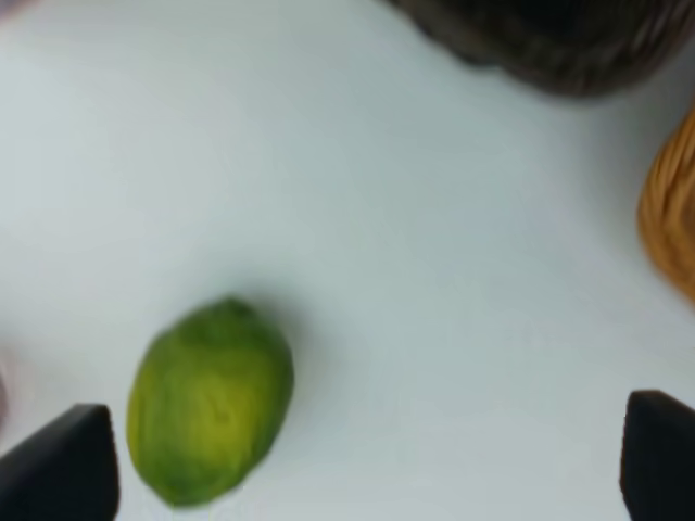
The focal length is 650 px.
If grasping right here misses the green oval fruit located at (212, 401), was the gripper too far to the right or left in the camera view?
Right.
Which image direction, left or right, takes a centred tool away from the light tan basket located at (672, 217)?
Left.
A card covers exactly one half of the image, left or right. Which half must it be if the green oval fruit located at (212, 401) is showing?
Right.
